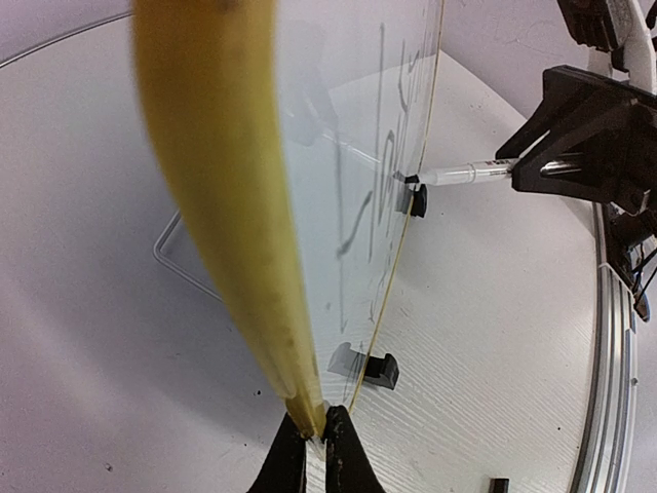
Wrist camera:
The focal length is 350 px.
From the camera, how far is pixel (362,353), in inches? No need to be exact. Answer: About 9 in
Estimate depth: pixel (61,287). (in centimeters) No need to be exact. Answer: About 17 cm
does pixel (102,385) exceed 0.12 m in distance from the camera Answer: Yes
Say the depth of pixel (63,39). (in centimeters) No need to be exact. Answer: About 29 cm
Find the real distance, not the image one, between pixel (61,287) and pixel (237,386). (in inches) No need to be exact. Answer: About 5 in
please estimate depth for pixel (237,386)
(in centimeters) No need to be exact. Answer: About 19 cm
